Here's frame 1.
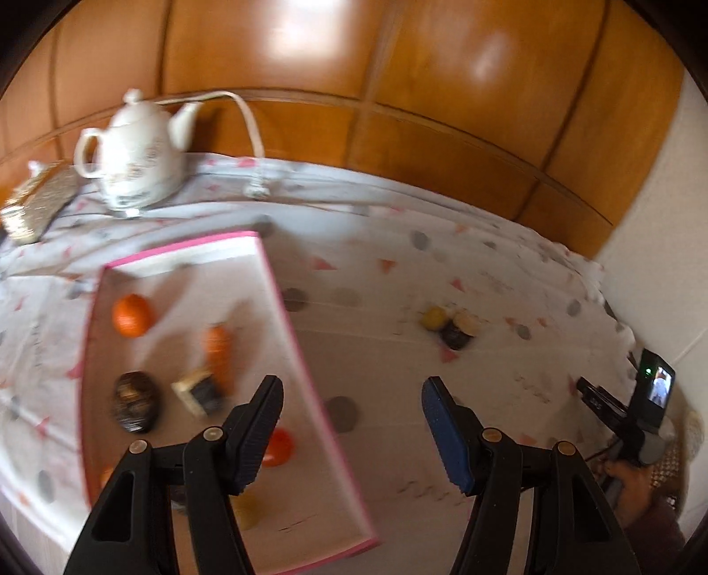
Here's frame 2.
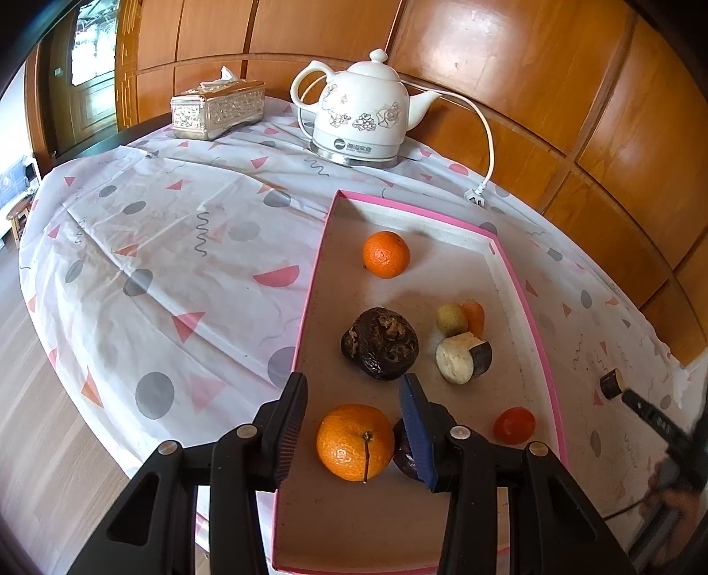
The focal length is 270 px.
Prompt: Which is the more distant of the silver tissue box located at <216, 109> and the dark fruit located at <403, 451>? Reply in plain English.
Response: I'd go with the silver tissue box.

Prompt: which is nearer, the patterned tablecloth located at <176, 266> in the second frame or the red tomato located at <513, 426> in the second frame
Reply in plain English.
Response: The closer one is the red tomato.

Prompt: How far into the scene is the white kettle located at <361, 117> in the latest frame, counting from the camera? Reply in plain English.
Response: It's roughly 313 mm from the lens.

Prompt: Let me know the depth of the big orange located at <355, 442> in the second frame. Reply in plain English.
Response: 113 mm, roughly.

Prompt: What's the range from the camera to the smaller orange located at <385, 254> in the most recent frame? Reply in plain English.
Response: Close to 205 mm.

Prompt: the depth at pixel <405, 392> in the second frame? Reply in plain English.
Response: 99 mm, roughly.

